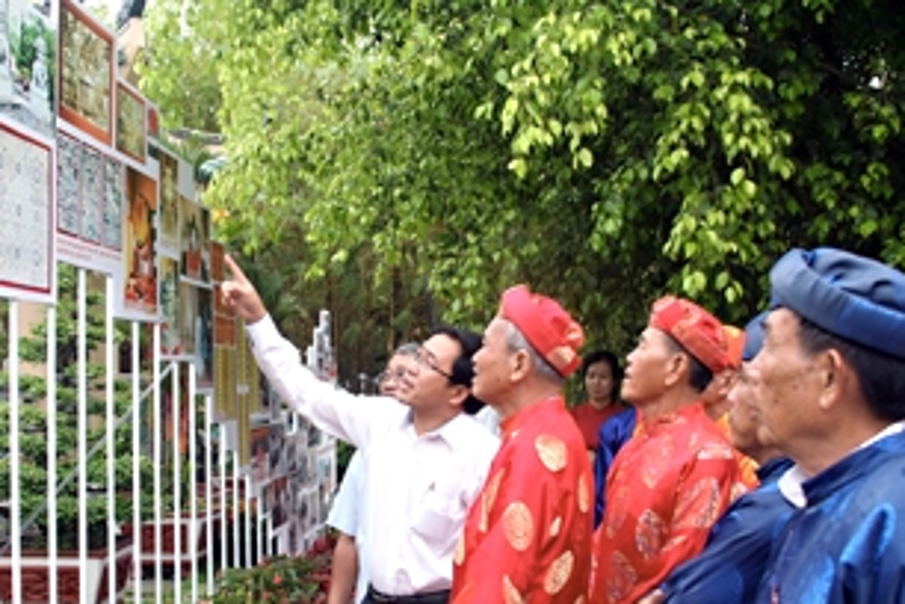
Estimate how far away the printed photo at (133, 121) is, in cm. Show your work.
Edges: (131, 85), (130, 158)
Actual size ≈ 27.3 cm
Apparent size = √((131 − 130)² + (158 − 85)²) = 73 px
Focal length ≈ 1220 px
Depth = focal length × actual size ÷ apparent size = 1220 × 27.3 ÷ 73 = 456.2 cm
